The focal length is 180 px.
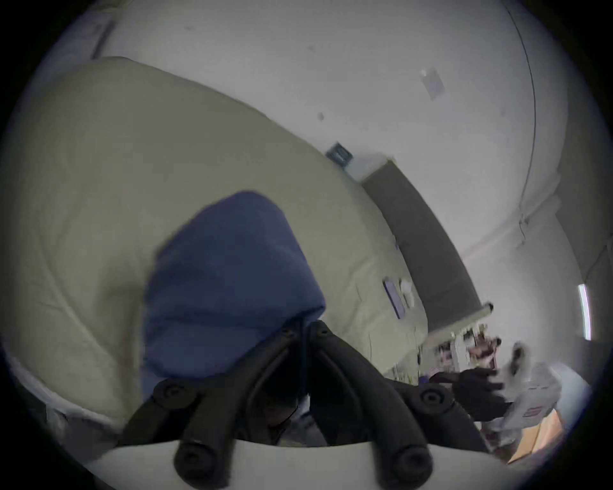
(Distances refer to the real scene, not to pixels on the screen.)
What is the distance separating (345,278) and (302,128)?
945 mm

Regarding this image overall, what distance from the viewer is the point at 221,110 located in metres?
0.508

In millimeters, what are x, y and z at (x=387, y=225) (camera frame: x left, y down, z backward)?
(-466, -116, -977)

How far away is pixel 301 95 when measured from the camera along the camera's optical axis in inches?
30.85

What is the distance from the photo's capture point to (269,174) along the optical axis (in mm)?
483

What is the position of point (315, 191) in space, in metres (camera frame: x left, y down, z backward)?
(-0.031, -0.193, -0.625)

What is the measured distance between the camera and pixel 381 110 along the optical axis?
88.4 cm

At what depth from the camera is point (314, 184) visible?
25.82 inches

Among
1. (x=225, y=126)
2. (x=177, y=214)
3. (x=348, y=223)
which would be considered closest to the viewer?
(x=177, y=214)

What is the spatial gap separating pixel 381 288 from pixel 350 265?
6.87 inches

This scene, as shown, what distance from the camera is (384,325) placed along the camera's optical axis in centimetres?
48.9

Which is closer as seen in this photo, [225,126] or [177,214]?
[177,214]

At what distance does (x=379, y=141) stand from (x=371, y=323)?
1189mm

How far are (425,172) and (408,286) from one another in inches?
46.21

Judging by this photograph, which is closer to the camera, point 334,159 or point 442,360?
point 334,159

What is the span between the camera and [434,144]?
3.523 feet

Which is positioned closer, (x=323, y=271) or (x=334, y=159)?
(x=323, y=271)

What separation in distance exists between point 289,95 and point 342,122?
0.374 metres

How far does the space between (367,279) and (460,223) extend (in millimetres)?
2274

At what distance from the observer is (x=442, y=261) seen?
0.722 metres

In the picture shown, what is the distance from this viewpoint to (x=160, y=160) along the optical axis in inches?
9.67

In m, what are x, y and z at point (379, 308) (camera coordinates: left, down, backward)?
(-0.227, 0.196, -0.515)

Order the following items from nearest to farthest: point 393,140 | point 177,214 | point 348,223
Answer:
1. point 177,214
2. point 348,223
3. point 393,140
